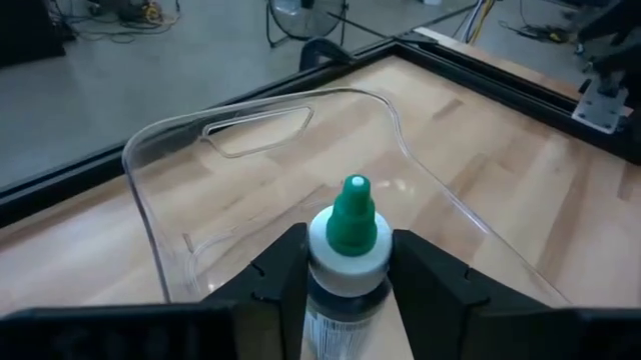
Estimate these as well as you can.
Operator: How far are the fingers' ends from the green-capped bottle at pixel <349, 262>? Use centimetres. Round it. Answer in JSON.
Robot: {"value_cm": 1}
